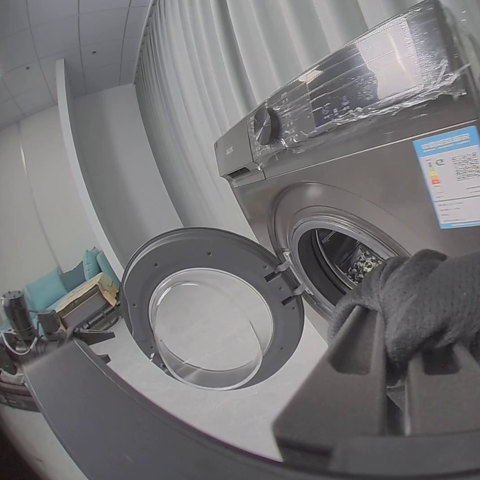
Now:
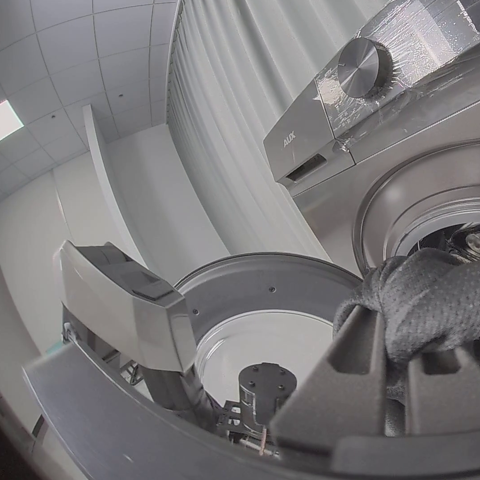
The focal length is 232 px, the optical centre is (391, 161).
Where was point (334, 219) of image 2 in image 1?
[255, 209]
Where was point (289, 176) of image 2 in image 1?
[228, 175]
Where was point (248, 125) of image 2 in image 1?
[211, 106]
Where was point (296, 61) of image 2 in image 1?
[259, 57]
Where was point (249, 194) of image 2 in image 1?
[206, 169]
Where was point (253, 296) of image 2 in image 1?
[196, 258]
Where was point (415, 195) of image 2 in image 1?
[299, 205]
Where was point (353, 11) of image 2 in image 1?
[313, 23]
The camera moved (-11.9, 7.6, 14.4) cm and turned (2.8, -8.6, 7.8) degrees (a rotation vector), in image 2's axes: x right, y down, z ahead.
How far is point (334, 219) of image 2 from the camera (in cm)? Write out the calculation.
Match in image 1: (255, 209)
Lens distortion: too large to triangulate
Depth ~ 36.6 cm
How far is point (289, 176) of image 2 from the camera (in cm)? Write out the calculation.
Match in image 1: (228, 175)
Lens distortion: too large to triangulate
Depth ~ 38.7 cm
